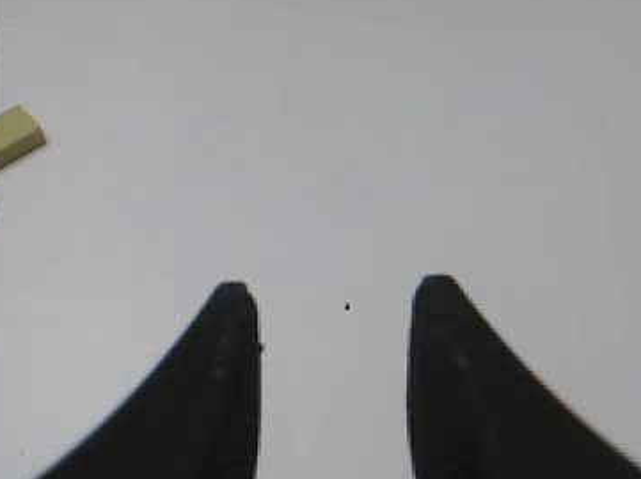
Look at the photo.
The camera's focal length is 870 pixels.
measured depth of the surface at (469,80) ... 17.5 in.
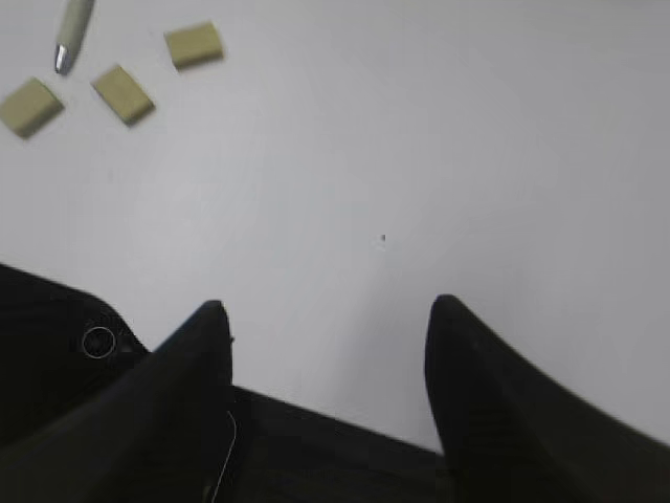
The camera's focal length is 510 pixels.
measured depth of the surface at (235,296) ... 12.2 in.
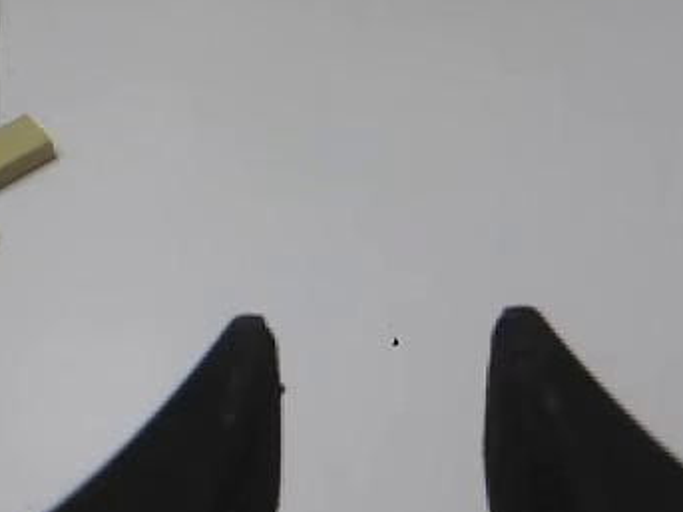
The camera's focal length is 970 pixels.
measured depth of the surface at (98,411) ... 14.0 in.
